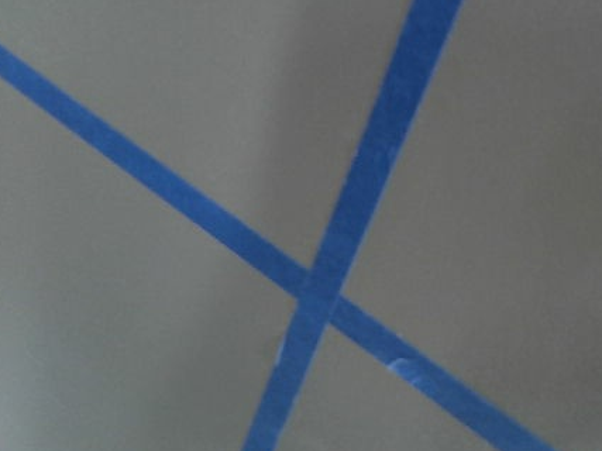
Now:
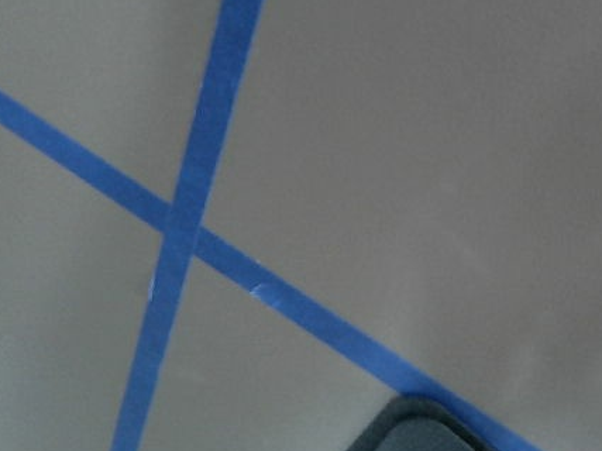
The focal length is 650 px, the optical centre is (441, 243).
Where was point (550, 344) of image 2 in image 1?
out of view
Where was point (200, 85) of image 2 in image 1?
[355, 152]
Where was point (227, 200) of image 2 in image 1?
[372, 271]
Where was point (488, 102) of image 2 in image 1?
out of view
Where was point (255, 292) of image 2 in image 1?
[393, 367]
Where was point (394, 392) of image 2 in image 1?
out of view
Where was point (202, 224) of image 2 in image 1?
[341, 293]
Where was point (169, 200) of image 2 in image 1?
[308, 267]
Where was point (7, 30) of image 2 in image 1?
[153, 87]
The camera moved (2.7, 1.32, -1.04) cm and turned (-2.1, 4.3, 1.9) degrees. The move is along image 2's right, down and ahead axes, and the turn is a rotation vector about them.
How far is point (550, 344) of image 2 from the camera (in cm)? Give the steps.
Same point in image 1: out of view, so can't triangulate
Estimated depth ≈ 15.2 cm
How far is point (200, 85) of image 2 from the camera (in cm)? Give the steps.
Same point in image 1: (355, 152)
Lens distortion: small
With the camera's turn undone = (355, 152) rotated by (2.1, -4.3, -1.9) degrees = (301, 130)
Parallax in x = 301 - 200 = 101 px
Pixels from centre = 301 - 441 = -140 px
Depth = (focal length · move right - pixels from centre · move ahead) / parallax = (650 · 2.7 - (-140) · (-1.04)) / 101 = (1755 - 145.6) / 101 = 1609.4 / 101 = 15.9 cm
